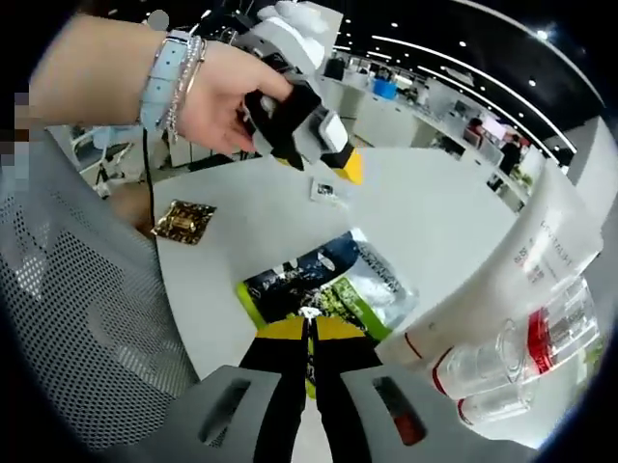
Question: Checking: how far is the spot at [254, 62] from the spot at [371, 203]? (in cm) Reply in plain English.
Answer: About 25.8 cm apart.

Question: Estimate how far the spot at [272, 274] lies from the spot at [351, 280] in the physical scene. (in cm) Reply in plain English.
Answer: Close to 7.8 cm.

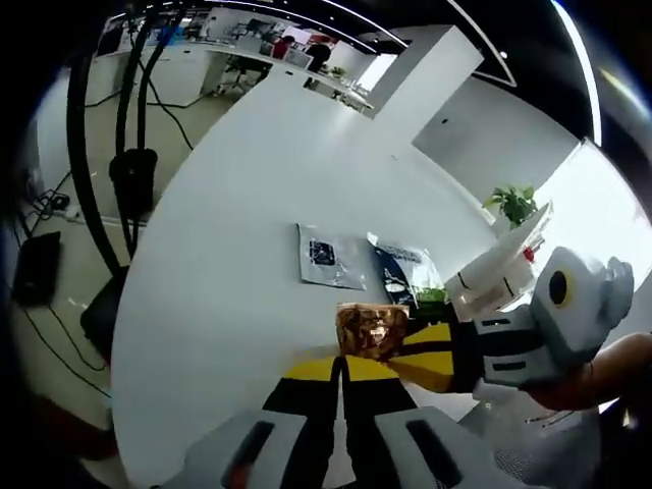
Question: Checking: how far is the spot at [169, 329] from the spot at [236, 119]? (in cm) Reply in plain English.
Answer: About 32.8 cm apart.

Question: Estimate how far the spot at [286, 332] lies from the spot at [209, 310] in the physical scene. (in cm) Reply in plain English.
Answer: Close to 5.2 cm.

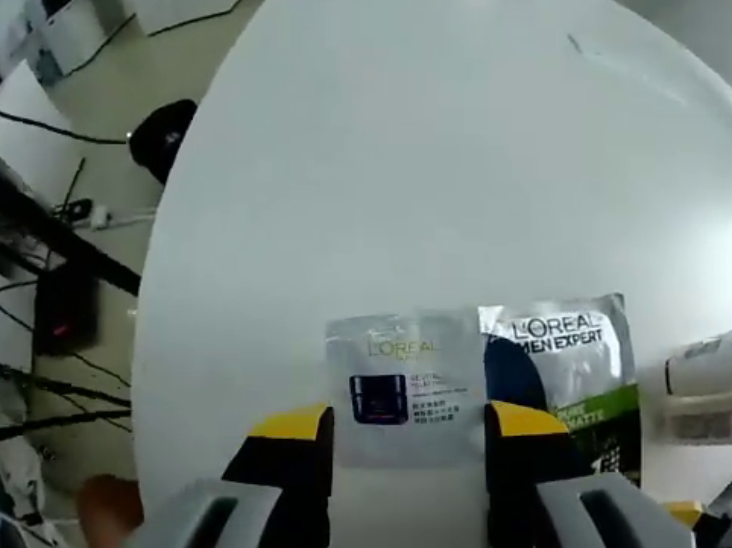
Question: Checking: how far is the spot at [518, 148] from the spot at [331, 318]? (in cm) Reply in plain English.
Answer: About 18.6 cm apart.

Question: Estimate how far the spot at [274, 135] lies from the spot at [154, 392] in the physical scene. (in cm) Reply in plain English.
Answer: Close to 19.2 cm.

